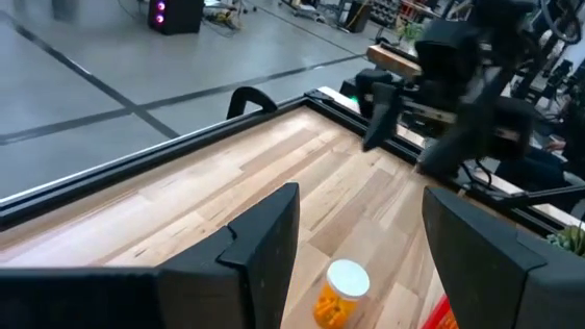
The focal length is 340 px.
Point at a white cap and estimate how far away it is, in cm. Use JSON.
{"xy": [348, 278], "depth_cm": 34.5}
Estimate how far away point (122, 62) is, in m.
2.587
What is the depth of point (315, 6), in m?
5.248
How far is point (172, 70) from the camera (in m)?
2.764
